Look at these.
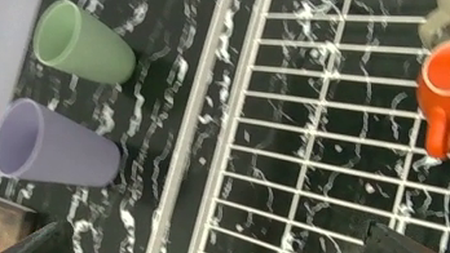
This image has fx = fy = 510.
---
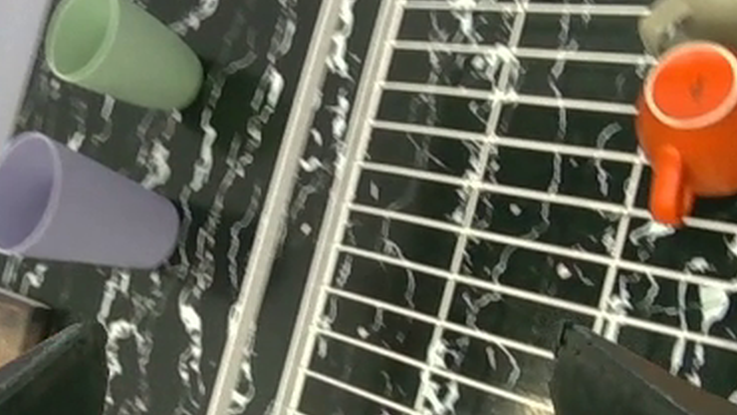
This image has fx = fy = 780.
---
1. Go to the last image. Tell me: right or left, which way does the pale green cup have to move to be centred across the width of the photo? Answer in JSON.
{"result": "right"}
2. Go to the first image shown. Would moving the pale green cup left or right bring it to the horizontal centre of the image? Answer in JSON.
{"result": "right"}
